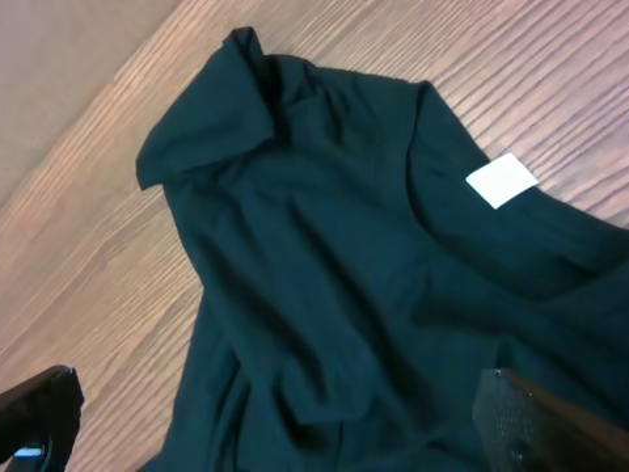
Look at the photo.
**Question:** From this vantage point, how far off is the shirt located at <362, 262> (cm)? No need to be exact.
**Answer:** 33

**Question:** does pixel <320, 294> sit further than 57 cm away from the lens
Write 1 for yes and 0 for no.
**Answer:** 0

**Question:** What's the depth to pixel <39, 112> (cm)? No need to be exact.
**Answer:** 43

